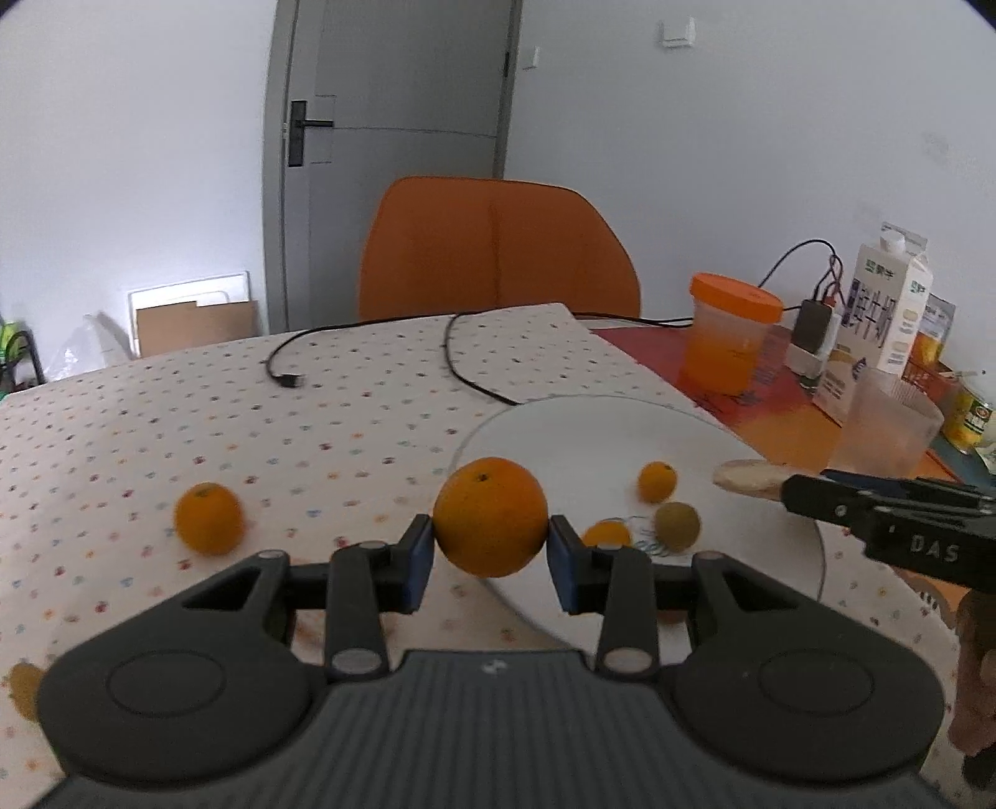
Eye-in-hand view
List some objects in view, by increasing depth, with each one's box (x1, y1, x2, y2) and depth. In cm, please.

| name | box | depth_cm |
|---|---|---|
| brown round fruit | [654, 502, 702, 553] | 23.1 |
| white round plate | [454, 396, 825, 663] | 29.1 |
| black cable | [265, 316, 421, 388] | 35.5 |
| orange lidded plastic jar | [683, 273, 782, 395] | 39.7 |
| clear plastic cup | [684, 301, 770, 395] | 41.9 |
| orange chair | [359, 177, 640, 320] | 65.4 |
| gray door | [283, 0, 512, 329] | 129.2 |

